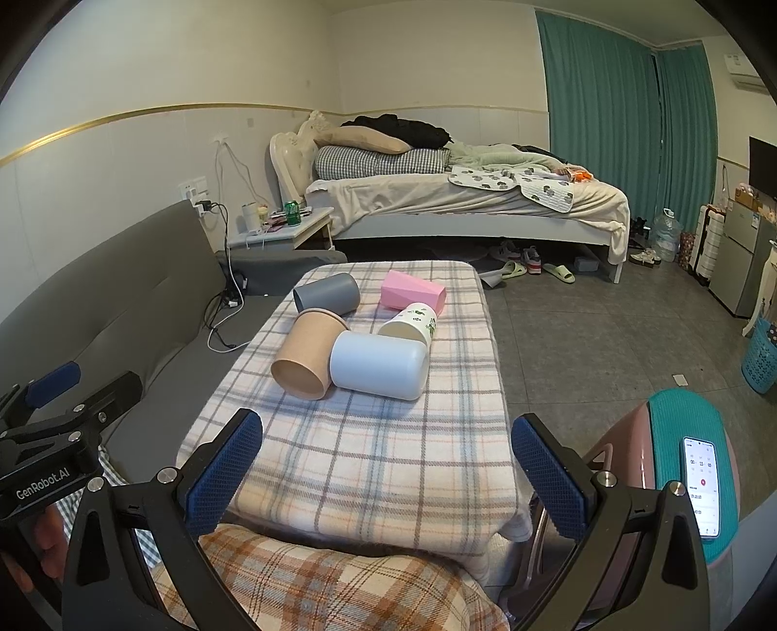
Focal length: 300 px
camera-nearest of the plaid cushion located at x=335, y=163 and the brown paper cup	The brown paper cup
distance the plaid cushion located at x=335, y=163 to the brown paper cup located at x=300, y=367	175.1 cm
